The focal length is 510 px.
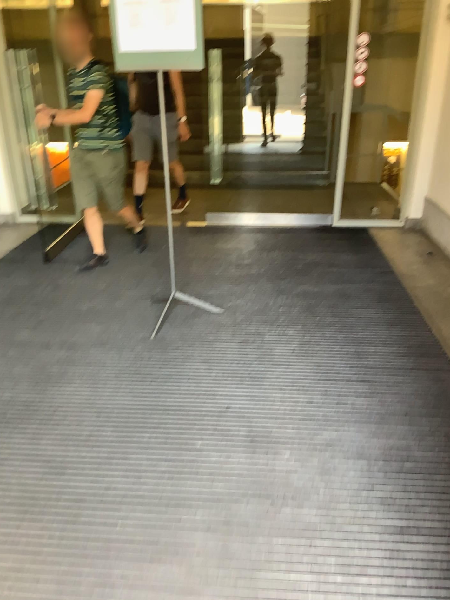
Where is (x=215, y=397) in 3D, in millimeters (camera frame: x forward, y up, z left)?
(2414, -461, 47)

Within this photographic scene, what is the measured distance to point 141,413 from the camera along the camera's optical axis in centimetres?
231

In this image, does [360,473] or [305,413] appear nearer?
[360,473]

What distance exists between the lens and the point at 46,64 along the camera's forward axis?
3.63 m

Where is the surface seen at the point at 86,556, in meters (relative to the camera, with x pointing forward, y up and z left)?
(1.63, -0.82, 0.44)

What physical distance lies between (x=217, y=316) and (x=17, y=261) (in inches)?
74.9

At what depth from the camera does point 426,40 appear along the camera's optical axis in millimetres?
4237

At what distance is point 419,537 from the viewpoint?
1.69 metres

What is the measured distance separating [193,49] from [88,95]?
4.92 feet

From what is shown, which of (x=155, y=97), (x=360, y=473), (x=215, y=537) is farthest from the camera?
(x=155, y=97)

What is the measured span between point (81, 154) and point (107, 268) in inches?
34.3

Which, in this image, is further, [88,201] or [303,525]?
[88,201]

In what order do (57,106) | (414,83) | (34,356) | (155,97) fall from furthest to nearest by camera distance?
(155,97) > (414,83) > (57,106) > (34,356)

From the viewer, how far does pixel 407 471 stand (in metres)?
1.97

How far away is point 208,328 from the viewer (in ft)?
9.95

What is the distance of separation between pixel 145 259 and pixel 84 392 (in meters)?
1.80

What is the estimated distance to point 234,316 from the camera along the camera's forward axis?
3.17 m

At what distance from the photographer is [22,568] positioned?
1610mm

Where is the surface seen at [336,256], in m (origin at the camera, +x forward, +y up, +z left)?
(4.10, 0.35, -0.90)

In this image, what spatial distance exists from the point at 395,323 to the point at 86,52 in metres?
2.70

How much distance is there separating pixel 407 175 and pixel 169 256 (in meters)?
2.72

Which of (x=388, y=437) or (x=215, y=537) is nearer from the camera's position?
(x=215, y=537)

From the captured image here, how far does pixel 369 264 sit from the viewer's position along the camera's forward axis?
156 inches
